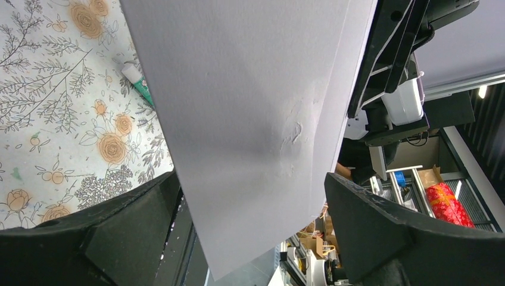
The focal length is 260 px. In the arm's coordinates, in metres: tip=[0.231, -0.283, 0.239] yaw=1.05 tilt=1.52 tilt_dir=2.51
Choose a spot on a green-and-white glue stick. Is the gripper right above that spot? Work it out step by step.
Green-and-white glue stick: pixel (130, 71)
Going straight down, the gripper lands at: (22, 223)
Gap right in the image ≈ 0.032 m
Gap up in the image ≈ 0.228 m
Image right, in the arm's axes = (cos(yaw), sin(yaw)) = (cos(1.05), sin(1.05)) = (0.498, 0.867)
Image up, in the arm's axes = (-sin(yaw), cos(yaw)) = (-0.867, 0.498)
Move = gap right · image right + gap up · image up = 0.032 · (0.498, 0.867) + 0.228 · (-0.867, 0.498) = (-0.182, 0.141) m
Goal = tip + move = (0.231, -0.283) + (-0.182, 0.141) = (0.049, -0.142) m
Length of the move = √((-0.182)² + 0.141²) = 0.230 m
Lined up (within 0.02 m)? 0.230 ≥ 0.02, so no
